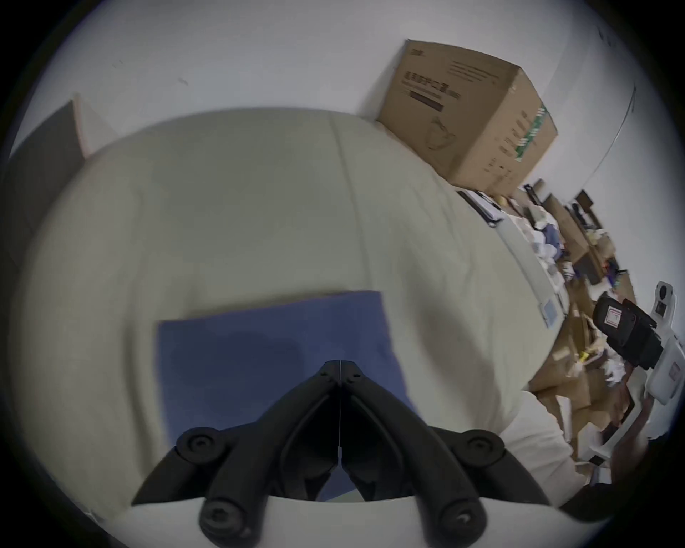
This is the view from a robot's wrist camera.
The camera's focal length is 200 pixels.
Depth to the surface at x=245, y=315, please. 18.9 cm
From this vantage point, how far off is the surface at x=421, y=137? 63.0 cm
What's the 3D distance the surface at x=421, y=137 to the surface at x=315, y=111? 45.3 cm
